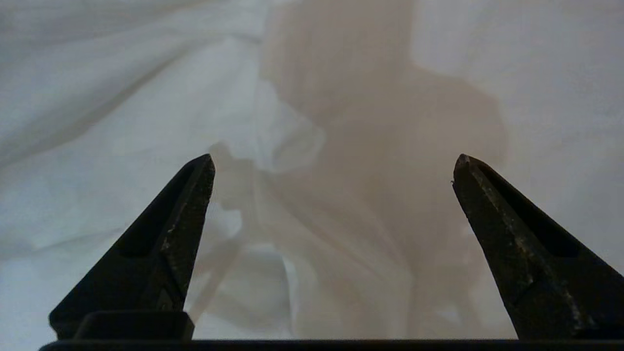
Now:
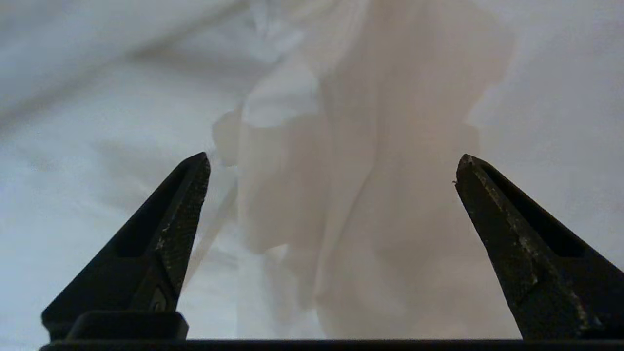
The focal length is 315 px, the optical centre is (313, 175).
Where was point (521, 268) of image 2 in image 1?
on the gripper
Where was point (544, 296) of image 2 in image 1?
on the gripper
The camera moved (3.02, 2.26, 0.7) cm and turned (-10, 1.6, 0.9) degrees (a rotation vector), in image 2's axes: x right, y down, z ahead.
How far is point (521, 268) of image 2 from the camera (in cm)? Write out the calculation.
Same point in image 1: it moves with the camera, so can't triangulate
Depth by eye ≈ 8.4 cm
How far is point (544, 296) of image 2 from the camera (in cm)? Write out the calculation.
Same point in image 1: it moves with the camera, so can't triangulate
Depth by eye ≈ 7.5 cm
